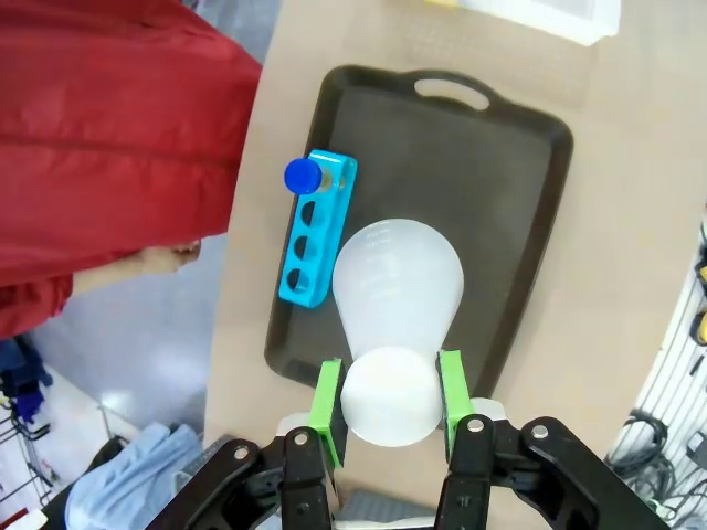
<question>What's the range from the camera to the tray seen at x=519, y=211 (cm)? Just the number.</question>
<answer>42</answer>
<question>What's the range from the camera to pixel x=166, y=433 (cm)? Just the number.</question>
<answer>151</answer>
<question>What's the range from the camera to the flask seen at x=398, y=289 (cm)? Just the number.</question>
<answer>19</answer>
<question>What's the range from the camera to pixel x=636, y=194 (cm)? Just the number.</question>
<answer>39</answer>
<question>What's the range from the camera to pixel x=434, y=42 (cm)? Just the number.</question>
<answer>41</answer>
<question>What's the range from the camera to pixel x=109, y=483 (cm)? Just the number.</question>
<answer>119</answer>
